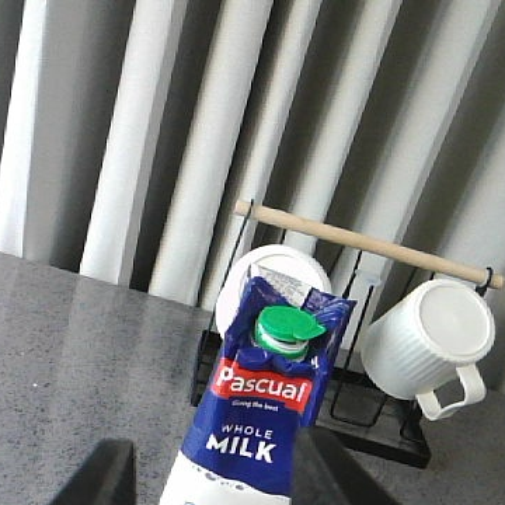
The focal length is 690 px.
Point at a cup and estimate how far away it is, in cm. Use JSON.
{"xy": [429, 342], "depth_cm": 55.6}
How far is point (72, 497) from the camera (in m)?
0.092
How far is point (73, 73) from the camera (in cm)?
71.7
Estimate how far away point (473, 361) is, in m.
0.557
